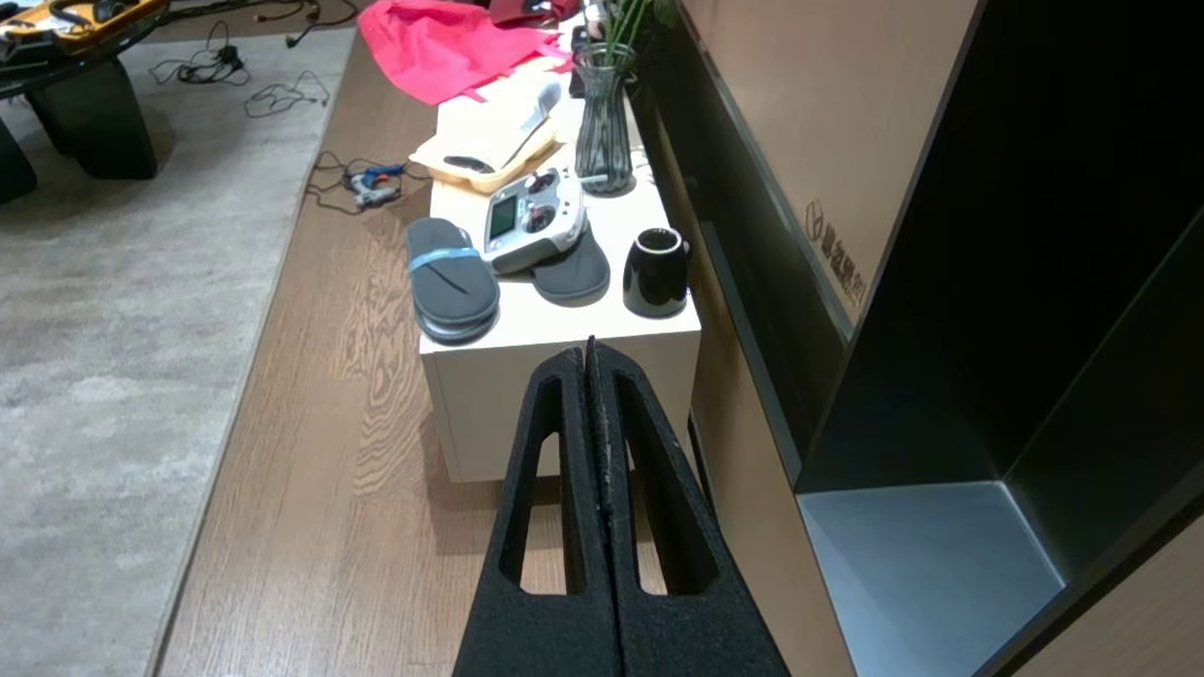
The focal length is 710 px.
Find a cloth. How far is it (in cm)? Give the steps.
Position in the image: (440, 47)
Edge pixels: (371, 52), (537, 52)
Span in pixels = 537 - 371 = 166 px
Actual span ~ 36.7 cm
Depth = focal length * actual span / span in pixels = 710 * 36.7 / 166 = 157.0 cm
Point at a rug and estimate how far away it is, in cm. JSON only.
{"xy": [44, 323], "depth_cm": 167.2}
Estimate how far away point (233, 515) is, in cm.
126.7
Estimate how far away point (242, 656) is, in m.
1.09
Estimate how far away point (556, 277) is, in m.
0.99
